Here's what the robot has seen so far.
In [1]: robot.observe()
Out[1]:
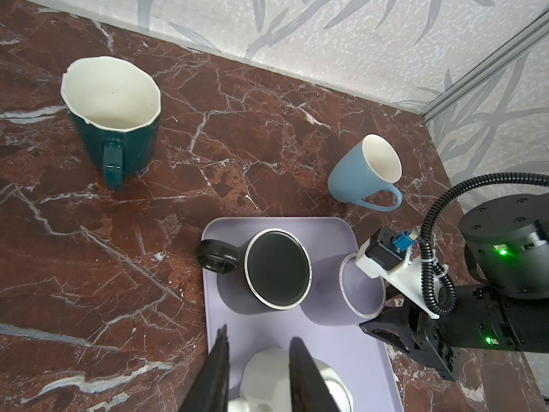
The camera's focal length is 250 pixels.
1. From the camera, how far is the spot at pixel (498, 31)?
63.3 cm.
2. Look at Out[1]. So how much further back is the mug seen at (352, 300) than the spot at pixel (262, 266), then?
6.4 cm.
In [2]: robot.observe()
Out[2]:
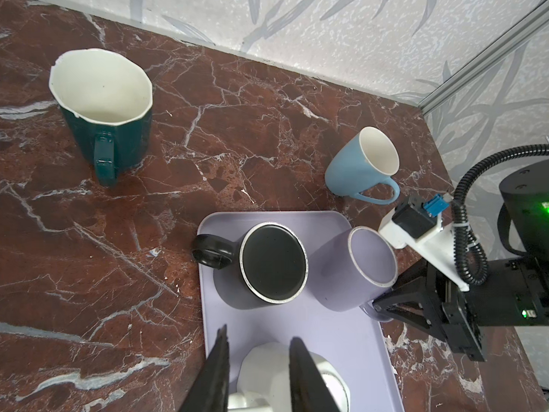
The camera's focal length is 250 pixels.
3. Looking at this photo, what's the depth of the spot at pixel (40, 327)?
22.7 cm.
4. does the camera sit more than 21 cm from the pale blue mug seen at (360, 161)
Yes.
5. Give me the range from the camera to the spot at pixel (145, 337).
26.4 cm.
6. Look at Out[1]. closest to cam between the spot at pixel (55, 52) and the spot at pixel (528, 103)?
The spot at pixel (55, 52).
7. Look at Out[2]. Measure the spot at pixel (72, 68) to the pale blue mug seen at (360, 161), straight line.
37.1 cm.
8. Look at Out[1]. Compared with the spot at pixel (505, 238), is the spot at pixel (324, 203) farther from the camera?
Yes.
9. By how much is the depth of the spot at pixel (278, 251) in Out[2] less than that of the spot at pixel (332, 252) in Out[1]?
16.0 cm.
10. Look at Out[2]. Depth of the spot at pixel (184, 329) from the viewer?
28.4 cm.
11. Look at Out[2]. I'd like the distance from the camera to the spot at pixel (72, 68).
23.2 cm.
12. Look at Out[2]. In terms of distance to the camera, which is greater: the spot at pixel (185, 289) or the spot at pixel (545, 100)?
The spot at pixel (545, 100).
